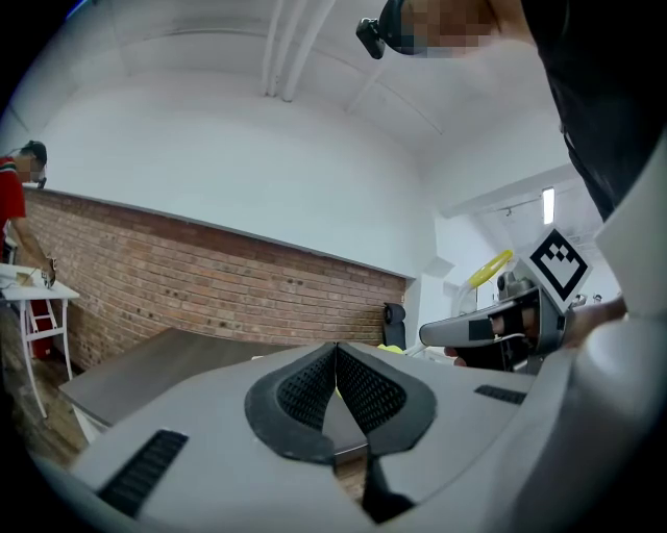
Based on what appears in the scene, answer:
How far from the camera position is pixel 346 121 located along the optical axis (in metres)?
1.364

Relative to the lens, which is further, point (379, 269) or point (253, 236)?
point (379, 269)

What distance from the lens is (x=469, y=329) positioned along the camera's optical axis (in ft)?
0.375

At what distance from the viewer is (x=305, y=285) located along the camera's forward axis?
1.102 m

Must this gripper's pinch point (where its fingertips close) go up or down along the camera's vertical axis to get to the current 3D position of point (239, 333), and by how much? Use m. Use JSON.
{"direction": "down", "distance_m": 0.379}

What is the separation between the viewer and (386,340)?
1012 millimetres

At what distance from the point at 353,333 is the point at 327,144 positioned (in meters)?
1.655

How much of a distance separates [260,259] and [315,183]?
2.210ft

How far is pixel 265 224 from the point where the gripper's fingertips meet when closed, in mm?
939

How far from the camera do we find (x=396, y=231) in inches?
54.91

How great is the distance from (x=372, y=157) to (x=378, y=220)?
738mm

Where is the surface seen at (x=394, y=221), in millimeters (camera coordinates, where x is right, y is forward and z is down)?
(571, 1400, -417)

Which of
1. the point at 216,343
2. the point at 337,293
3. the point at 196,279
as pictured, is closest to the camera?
the point at 216,343

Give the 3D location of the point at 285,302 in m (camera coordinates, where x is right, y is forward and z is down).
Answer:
(-0.331, 1.018, 0.253)

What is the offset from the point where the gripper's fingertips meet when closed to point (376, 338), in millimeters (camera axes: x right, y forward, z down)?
(378, 1204, 615)

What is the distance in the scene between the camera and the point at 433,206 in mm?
1483

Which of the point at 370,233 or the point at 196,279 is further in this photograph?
the point at 370,233

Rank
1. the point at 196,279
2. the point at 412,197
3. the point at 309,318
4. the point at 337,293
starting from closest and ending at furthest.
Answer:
the point at 196,279 → the point at 309,318 → the point at 337,293 → the point at 412,197

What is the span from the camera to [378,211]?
132.4 centimetres

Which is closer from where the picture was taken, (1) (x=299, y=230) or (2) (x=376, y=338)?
(1) (x=299, y=230)

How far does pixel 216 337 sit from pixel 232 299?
0.865ft

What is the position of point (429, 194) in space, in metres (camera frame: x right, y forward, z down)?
(1.167, 1.642, -0.868)

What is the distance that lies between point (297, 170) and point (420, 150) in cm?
200.9

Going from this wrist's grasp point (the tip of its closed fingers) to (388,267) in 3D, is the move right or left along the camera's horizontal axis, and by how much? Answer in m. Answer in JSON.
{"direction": "right", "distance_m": 0.454}

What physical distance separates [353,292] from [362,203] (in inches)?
29.28

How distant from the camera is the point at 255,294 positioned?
3.089 feet

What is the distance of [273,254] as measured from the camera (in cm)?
102.6
